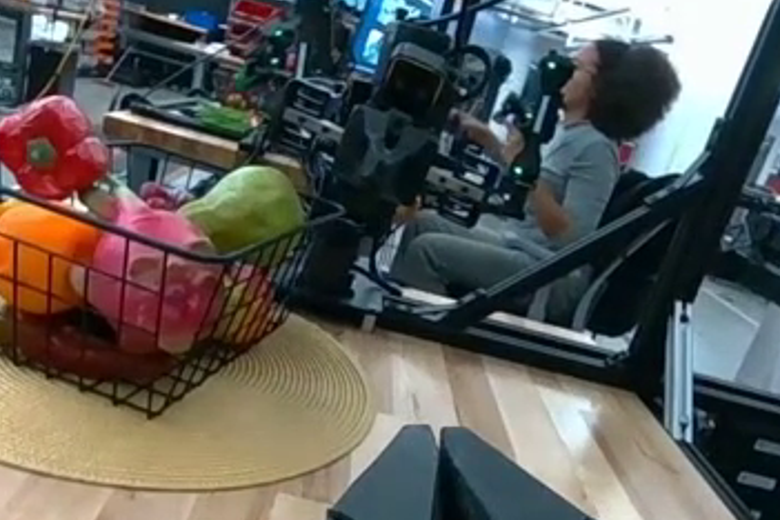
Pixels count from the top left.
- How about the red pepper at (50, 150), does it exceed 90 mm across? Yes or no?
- No
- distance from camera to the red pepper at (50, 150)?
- The camera is separated from the red pepper at (50, 150) by 493 mm.
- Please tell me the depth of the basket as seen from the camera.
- The basket sits 489 mm from the camera.
